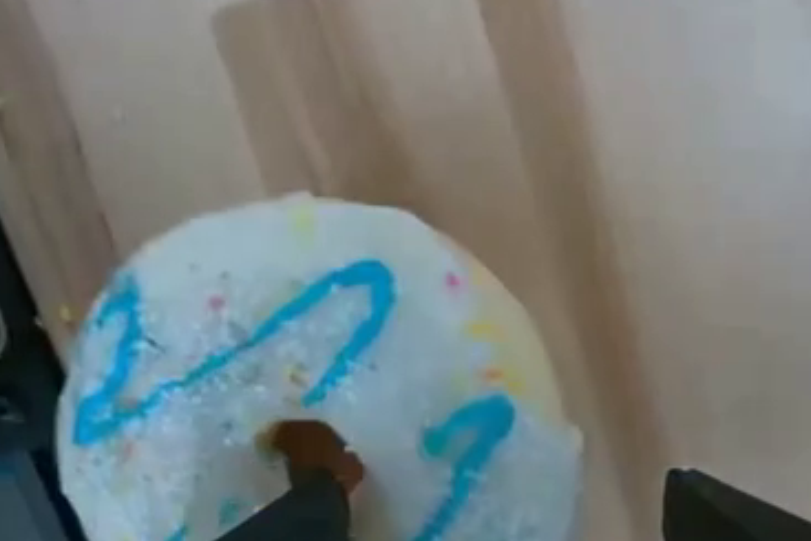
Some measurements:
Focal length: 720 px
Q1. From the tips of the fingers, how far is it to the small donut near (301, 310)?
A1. Around 4.2 cm to the small donut.

